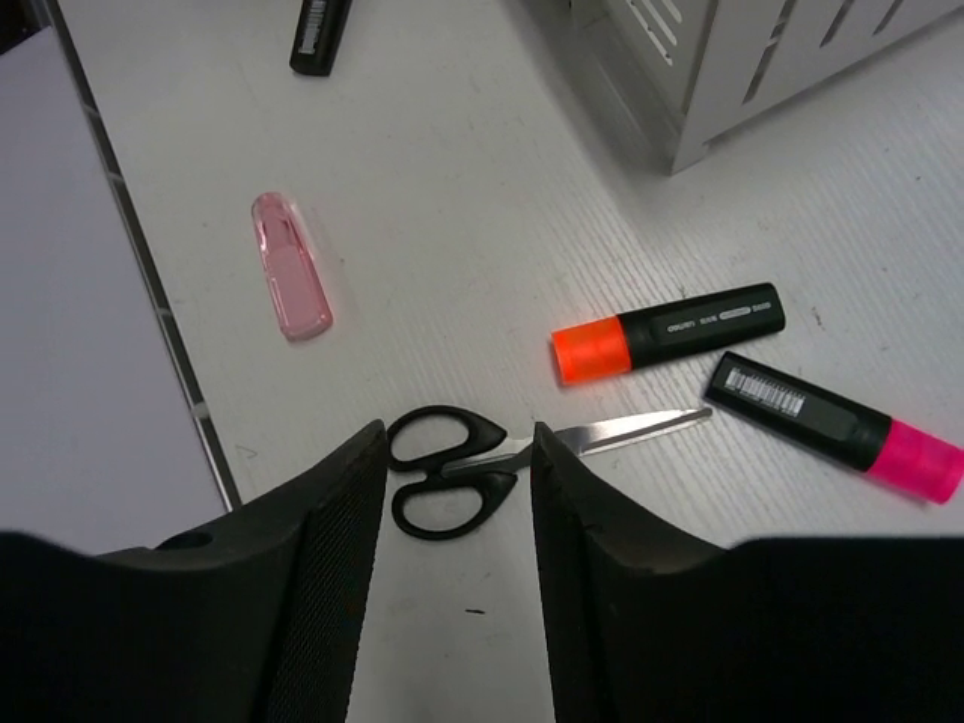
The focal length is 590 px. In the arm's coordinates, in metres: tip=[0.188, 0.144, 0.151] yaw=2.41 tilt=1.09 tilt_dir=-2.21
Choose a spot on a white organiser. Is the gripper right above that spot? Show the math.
White organiser: at (720, 61)
Going straight down, the gripper lands at: (515, 460)
Error right in the picture ≈ 0.086 m
Error up in the picture ≈ 0.146 m
Picture right, in the arm's axes = (cos(yaw), sin(yaw)) = (cos(2.41), sin(2.41)) = (-0.744, 0.668)
Picture up, in the arm's axes = (-sin(yaw), cos(yaw)) = (-0.668, -0.744)
Move = error right × picture right + error up × picture up = 0.086 × (-0.744, 0.668) + 0.146 × (-0.668, -0.744) = (-0.162, -0.051) m
New position = tip + move = (0.188, 0.144) + (-0.162, -0.051) = (0.026, 0.093) m
Distance to move = √((-0.162)² + (-0.051)²) = 0.170 m
Lined up (within 0.02 m)? 0.170 ≥ 0.02, so no
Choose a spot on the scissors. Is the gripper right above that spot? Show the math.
Scissors: at (484, 466)
Going straight down, the gripper lands at: (515, 460)
Error right in the picture ≈ -0.015 m
Error up in the picture ≈ -0.003 m
Picture right, in the arm's axes = (cos(yaw), sin(yaw)) = (cos(2.41), sin(2.41)) = (-0.744, 0.668)
Picture up, in the arm's axes = (-sin(yaw), cos(yaw)) = (-0.668, -0.744)
Move = error right × picture right + error up × picture up = -0.015 × (-0.744, 0.668) + (-0.003) × (-0.668, -0.744) = (0.013, -0.008) m
New position = tip + move = (0.188, 0.144) + (0.013, -0.008) = (0.201, 0.136) m
Distance to move = √(0.013² + (-0.008)²) = 0.015 m
Lined up (within 0.02 m)? 0.015 < 0.02, so yes
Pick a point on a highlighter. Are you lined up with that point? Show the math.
Highlighter: at (871, 443)
Going straight down, the gripper lands at: (515, 460)
Error right in the picture ≈ 0.151 m
Error up in the picture ≈ 0.007 m
Picture right, in the arm's axes = (cos(yaw), sin(yaw)) = (cos(2.41), sin(2.41)) = (-0.744, 0.668)
Picture up, in the arm's axes = (-sin(yaw), cos(yaw)) = (-0.668, -0.744)
Move = error right × picture right + error up × picture up = 0.151 × (-0.744, 0.668) + 0.007 × (-0.668, -0.744) = (-0.117, 0.096) m
New position = tip + move = (0.188, 0.144) + (-0.117, 0.096) = (0.071, 0.240) m
Distance to move = √((-0.117)² + 0.096²) = 0.151 m
Lined up (within 0.02 m)? 0.151 ≥ 0.02, so no
